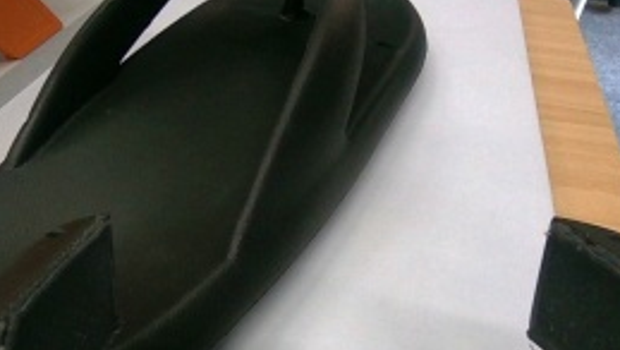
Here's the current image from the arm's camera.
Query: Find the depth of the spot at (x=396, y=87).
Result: That's 0.214 m.
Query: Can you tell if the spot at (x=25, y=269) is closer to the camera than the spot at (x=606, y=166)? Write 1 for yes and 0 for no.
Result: 1
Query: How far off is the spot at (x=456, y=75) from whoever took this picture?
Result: It's 0.270 m away.
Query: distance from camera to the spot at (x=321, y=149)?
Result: 0.161 m.
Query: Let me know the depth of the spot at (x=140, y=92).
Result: It's 0.198 m away.
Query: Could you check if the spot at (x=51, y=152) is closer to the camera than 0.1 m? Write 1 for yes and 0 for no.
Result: 0
